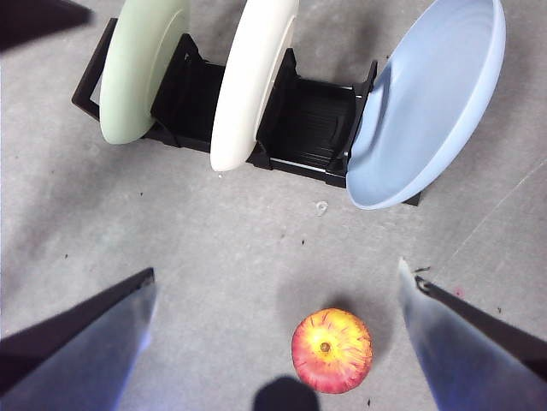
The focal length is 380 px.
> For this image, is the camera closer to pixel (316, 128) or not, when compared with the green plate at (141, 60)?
no
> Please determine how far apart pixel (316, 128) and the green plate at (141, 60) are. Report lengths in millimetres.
197 millimetres
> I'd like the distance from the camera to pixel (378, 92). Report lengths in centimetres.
42.2 centimetres
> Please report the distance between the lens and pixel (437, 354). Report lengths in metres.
0.093 metres
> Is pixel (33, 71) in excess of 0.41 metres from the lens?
yes
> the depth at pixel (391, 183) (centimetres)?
30.8 centimetres
